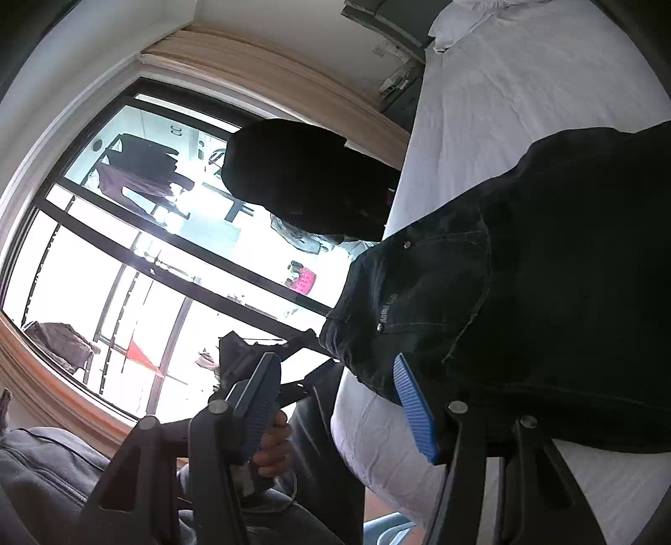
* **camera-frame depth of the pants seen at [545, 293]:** 139 millimeters.
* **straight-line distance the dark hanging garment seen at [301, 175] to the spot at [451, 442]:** 1101 millimeters.
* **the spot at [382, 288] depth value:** 321 millimeters.
